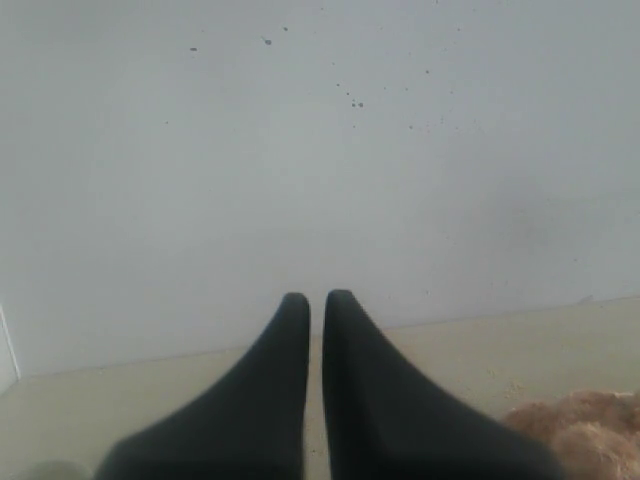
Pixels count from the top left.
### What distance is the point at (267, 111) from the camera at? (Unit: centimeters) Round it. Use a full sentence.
The camera is separated from the point at (267, 111) by 61 cm.

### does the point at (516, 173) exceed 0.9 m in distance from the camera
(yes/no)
No.

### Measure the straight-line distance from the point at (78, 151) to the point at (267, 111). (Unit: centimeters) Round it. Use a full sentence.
Measured point to point, the point at (78, 151) and the point at (267, 111) are 24 cm apart.

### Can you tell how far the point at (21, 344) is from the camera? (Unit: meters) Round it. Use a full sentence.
The point at (21, 344) appears at a camera distance of 0.69 m.

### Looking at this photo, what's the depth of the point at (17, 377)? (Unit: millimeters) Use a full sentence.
The estimated depth of the point at (17, 377) from the camera is 701 mm.

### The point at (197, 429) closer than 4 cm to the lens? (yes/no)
No.

